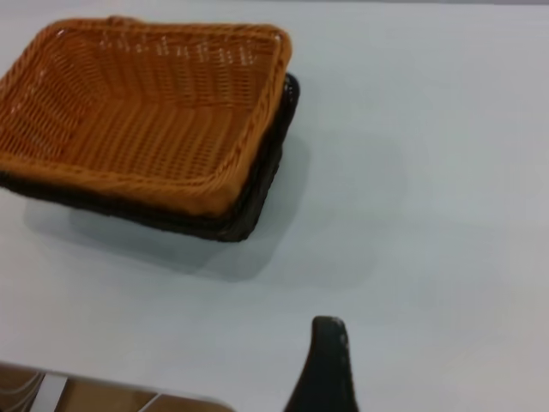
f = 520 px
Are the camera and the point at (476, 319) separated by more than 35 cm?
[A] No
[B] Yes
B
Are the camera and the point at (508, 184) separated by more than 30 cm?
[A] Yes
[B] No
A
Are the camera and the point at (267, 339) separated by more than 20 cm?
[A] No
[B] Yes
B
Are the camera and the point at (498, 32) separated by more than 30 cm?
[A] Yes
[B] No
A
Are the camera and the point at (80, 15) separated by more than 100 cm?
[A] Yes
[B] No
B
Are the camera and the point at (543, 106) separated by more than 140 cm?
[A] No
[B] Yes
A
